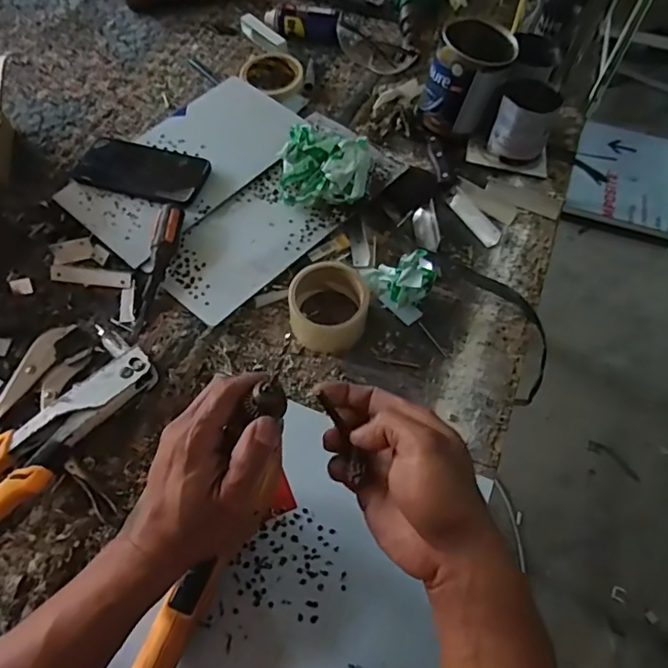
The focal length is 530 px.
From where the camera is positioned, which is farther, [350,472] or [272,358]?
[272,358]

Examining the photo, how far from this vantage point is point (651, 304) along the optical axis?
176.3 centimetres

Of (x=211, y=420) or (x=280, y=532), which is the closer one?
(x=211, y=420)

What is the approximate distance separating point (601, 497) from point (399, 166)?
3.868ft

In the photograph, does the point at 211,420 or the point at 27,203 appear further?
the point at 27,203

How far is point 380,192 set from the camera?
69.0cm

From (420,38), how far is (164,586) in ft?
2.855

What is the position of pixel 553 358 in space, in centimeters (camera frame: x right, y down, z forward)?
(70.8, 7.8, 169.5)

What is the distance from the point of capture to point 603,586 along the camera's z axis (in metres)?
1.331

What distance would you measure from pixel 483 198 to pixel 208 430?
0.524 m

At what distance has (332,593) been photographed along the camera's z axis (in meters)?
0.451

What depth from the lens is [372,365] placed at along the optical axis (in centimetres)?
57.3

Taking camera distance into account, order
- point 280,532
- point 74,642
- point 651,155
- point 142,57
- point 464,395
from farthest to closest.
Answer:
1. point 651,155
2. point 142,57
3. point 464,395
4. point 280,532
5. point 74,642

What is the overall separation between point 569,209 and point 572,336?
0.503m

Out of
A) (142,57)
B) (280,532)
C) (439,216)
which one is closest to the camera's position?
(280,532)

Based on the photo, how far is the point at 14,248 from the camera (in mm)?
608

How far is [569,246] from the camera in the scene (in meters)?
1.911

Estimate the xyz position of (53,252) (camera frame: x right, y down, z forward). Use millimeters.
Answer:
(-333, -97, 626)

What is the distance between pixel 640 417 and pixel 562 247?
0.676m

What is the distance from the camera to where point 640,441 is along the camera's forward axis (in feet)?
4.915

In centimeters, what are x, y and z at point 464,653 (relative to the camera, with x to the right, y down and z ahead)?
(7.3, 17.9, 29.5)

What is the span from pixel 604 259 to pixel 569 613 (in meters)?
1.178

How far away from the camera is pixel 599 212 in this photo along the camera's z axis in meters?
1.893
